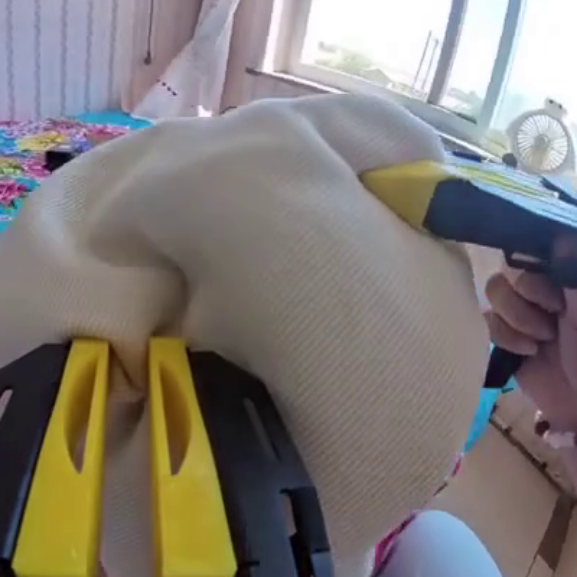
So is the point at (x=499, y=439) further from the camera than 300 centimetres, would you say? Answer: No.
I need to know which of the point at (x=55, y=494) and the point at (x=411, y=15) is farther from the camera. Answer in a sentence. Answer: Of the point at (x=55, y=494) and the point at (x=411, y=15), the one farther from the camera is the point at (x=411, y=15).
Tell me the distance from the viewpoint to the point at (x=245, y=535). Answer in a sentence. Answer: Looking through the camera, the point at (x=245, y=535) is about 6 centimetres away.
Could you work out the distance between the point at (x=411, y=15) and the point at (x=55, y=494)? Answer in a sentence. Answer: The point at (x=411, y=15) and the point at (x=55, y=494) are 289 centimetres apart.
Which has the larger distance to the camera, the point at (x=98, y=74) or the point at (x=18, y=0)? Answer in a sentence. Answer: Of the point at (x=98, y=74) and the point at (x=18, y=0), the camera is farther from the point at (x=98, y=74).
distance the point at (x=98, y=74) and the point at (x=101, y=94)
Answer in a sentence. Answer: The vector from the point at (x=98, y=74) to the point at (x=101, y=94) has a length of 15 centimetres.
